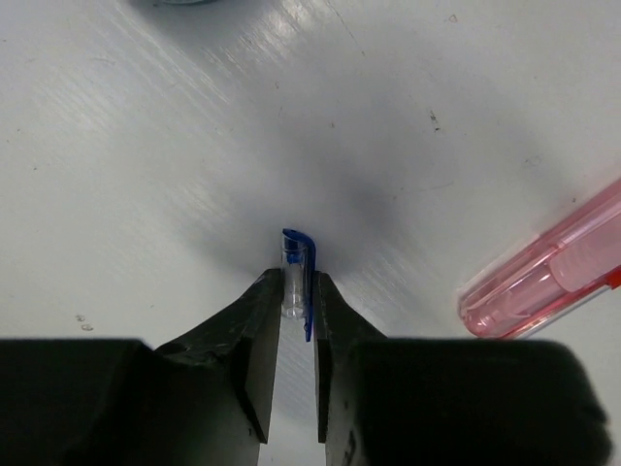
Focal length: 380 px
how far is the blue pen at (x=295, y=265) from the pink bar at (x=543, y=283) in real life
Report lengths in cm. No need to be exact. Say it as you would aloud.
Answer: nine centimetres
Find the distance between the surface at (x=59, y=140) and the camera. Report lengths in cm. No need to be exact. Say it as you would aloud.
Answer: twelve centimetres
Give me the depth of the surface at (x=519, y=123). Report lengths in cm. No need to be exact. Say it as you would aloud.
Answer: twelve centimetres
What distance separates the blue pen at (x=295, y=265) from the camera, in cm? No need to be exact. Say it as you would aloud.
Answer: fourteen centimetres
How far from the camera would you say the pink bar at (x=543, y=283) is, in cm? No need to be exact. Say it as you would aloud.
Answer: fourteen centimetres
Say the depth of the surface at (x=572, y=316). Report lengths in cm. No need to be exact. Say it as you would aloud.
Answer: fourteen centimetres
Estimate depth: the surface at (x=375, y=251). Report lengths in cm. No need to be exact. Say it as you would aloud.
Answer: fourteen centimetres
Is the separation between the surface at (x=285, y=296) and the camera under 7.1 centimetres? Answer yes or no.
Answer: no
